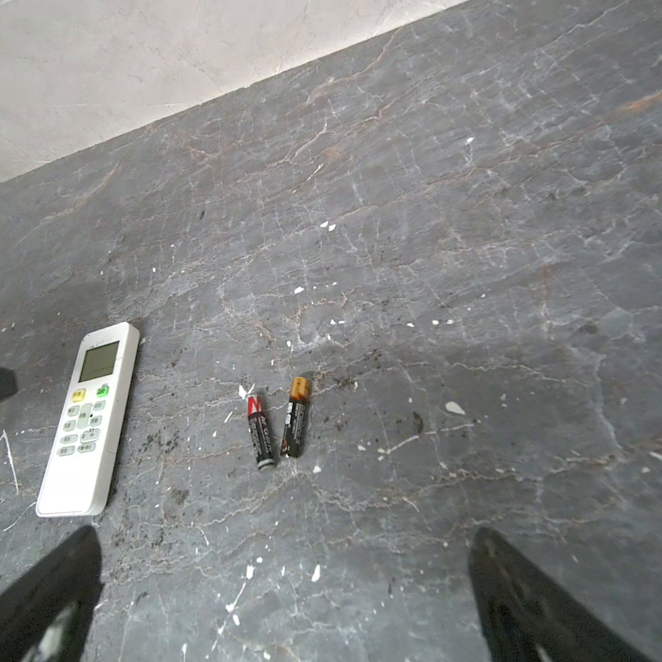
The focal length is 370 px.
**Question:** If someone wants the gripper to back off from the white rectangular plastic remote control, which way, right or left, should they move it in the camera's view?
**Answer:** right

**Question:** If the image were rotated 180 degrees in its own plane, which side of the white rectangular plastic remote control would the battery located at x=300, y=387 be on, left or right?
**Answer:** left

